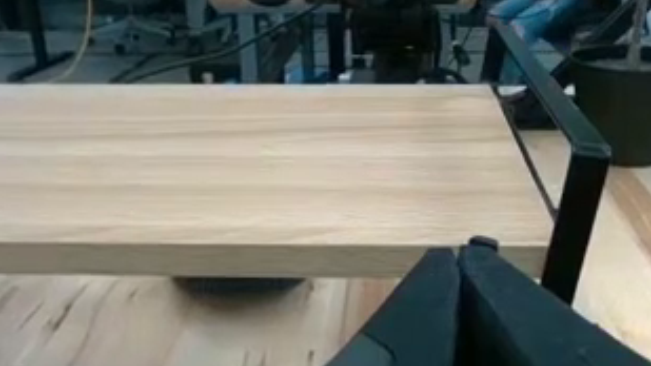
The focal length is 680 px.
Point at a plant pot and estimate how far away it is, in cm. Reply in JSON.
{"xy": [630, 99], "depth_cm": 62.1}
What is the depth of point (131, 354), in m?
0.380
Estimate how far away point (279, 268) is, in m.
0.205
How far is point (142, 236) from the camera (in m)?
0.209
